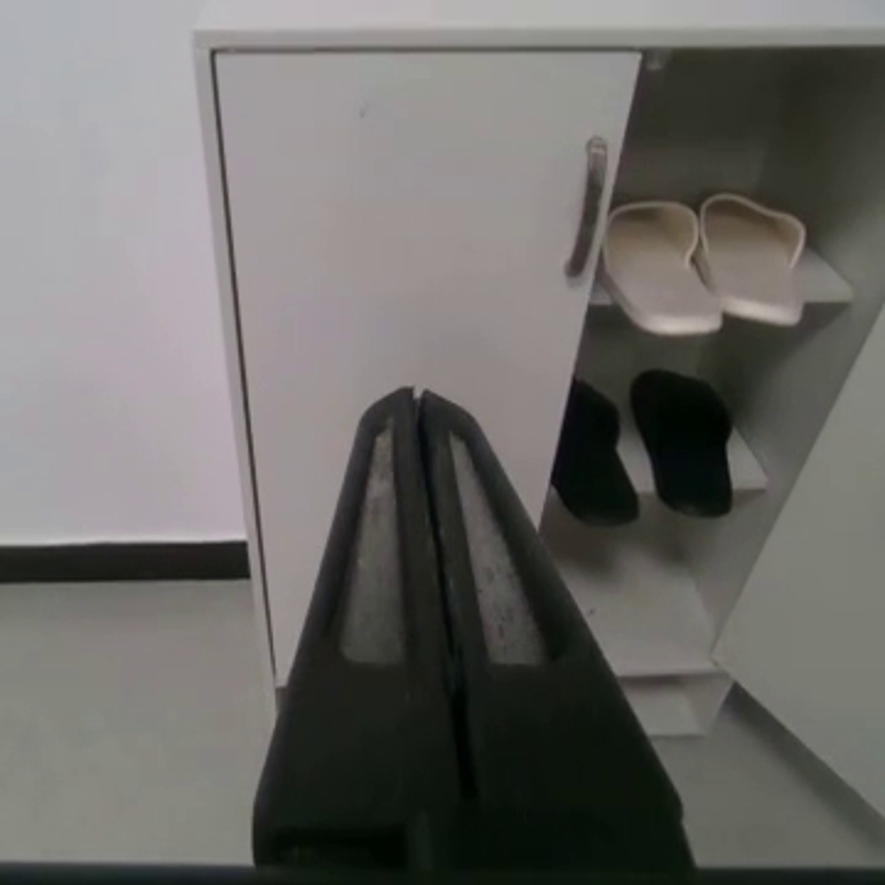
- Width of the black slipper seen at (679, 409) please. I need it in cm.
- about 7.4 centimetres
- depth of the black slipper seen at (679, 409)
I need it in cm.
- about 79.4 centimetres
